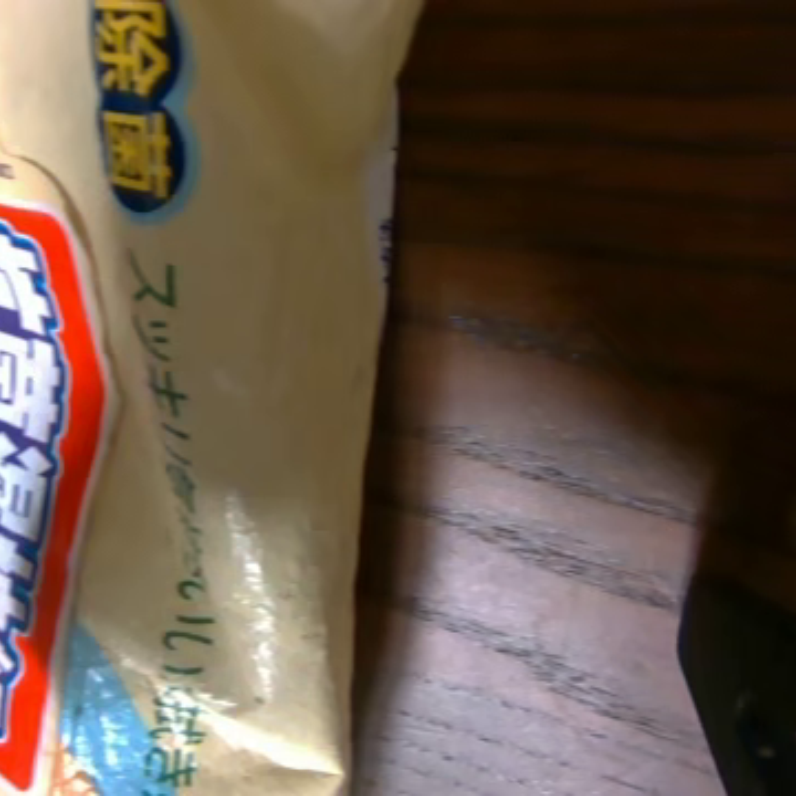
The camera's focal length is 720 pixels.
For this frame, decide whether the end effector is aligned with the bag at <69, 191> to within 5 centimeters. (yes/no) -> no
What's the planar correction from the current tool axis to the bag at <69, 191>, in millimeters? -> 25 left, 59 up
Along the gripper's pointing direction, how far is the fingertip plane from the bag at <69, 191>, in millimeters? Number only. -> 8
